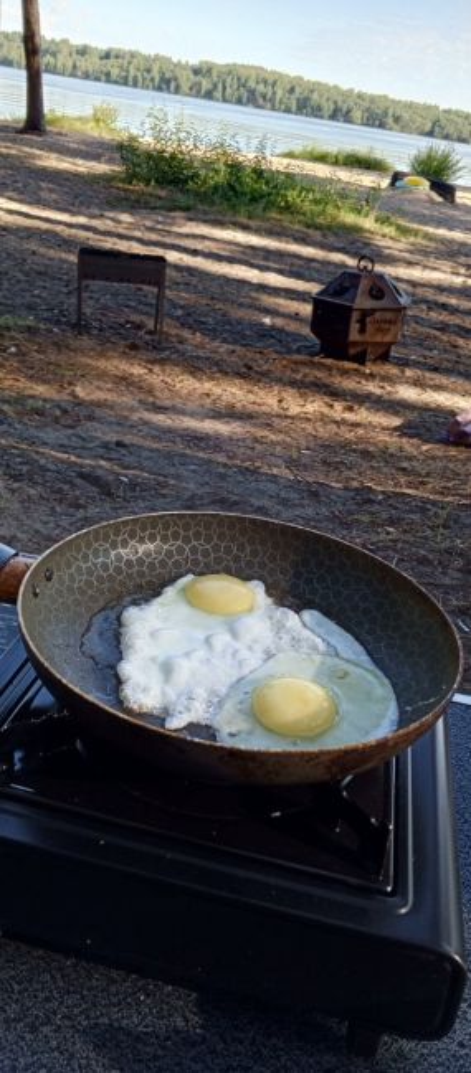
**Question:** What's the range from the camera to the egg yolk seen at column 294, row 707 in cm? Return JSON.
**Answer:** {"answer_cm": 89.4}

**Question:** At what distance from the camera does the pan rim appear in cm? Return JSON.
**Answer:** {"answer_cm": 82.0}

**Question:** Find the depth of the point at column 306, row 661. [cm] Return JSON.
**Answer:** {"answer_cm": 96.7}

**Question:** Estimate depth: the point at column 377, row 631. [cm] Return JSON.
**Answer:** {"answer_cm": 100.1}

